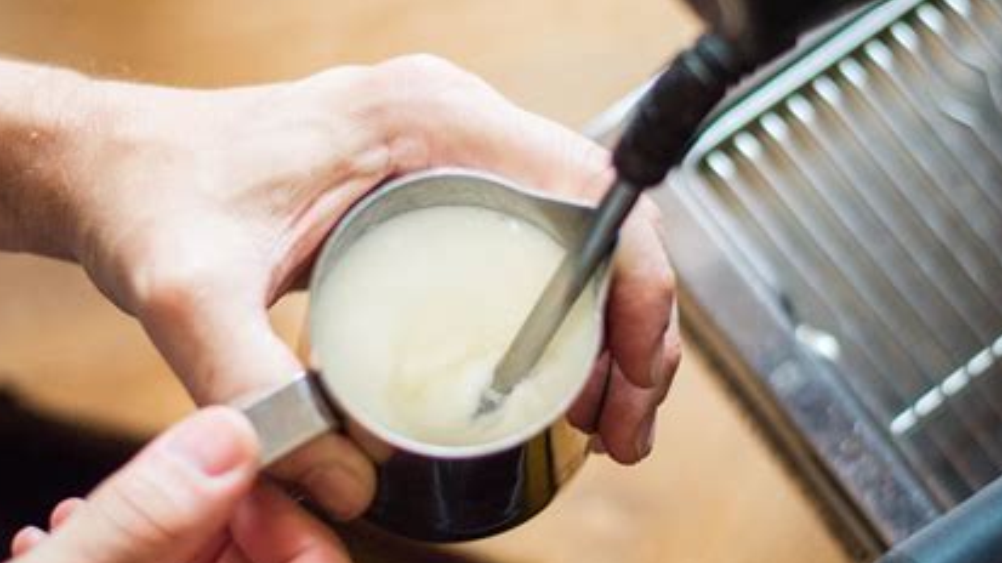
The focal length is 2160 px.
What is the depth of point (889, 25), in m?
0.730
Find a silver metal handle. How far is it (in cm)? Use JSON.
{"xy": [289, 416], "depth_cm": 54.3}
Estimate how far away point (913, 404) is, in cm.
70.1
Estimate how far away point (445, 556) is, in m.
0.776
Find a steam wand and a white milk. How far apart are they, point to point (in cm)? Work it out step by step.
Steam wand: pixel (632, 175), depth ≈ 53.1 cm
White milk: pixel (445, 323), depth ≈ 57.6 cm
Offset in the image plane ≈ 5.9 cm
Depth offset = 57.6 - 53.1 = 4.5 cm
Straight-line distance = sqrt(offset in the image plane^2 + depth offset^2) = sqrt(5.9^2 + 4.5^2) = 7.4 cm
